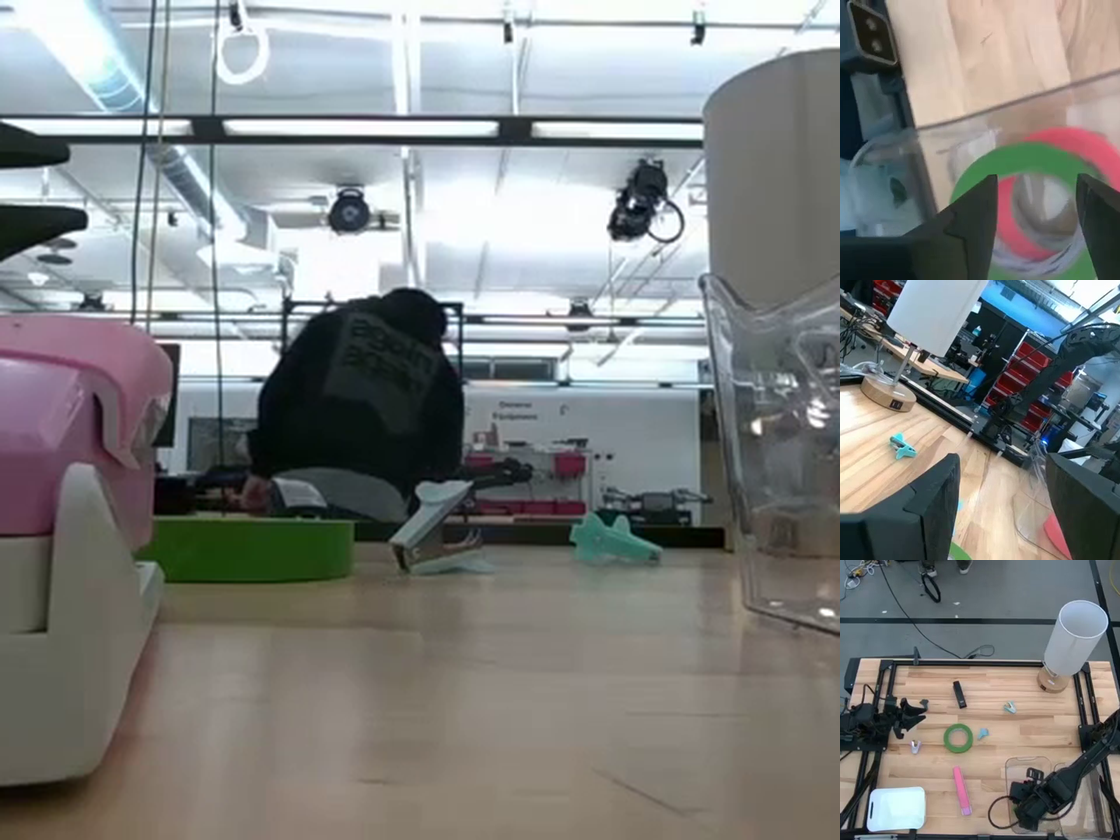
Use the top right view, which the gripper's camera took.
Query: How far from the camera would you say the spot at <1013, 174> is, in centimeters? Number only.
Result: 16.6
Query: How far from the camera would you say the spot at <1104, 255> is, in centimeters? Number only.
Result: 7.5
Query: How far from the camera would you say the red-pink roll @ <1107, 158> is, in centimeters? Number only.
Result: 19.0
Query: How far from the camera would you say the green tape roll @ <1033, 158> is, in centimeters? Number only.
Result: 16.3
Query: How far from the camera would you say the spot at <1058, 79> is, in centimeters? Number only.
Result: 21.4
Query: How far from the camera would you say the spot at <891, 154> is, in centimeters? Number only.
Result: 26.0
